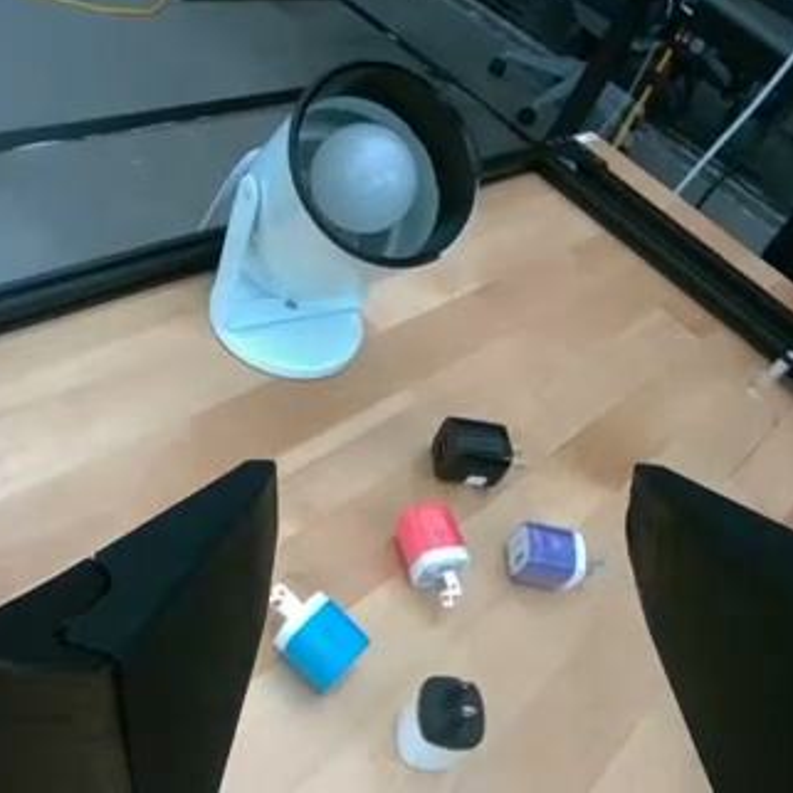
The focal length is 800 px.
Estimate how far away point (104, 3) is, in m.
2.626
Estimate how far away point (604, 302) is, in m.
0.716
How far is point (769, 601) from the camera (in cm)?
7.3
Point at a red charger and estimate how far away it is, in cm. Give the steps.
Pixel: (431, 542)
Endpoints: (418, 504), (452, 607)
Size in the image = √((452 − 418)² + (607 − 504)²) = 108 px
Real size ≈ 5.8 cm
Depth = focal length × real size ÷ size in the image = 800 × 5.8 ÷ 108 = 43.0 cm
